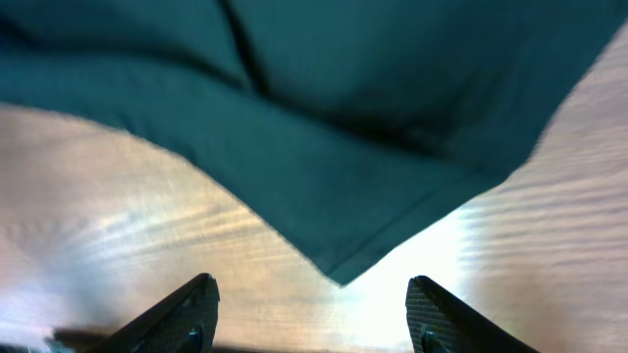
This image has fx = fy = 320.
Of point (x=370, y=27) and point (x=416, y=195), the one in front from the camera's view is point (x=370, y=27).
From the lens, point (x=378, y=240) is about 25.3 cm away.
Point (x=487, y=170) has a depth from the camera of 20.3 cm.
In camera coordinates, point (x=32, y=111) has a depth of 28.8 cm.
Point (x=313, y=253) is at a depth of 27.6 cm.
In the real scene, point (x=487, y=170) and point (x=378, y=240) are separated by 9.5 cm, point to point.
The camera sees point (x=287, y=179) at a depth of 24.6 cm.
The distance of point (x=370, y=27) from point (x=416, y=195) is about 11.4 cm.
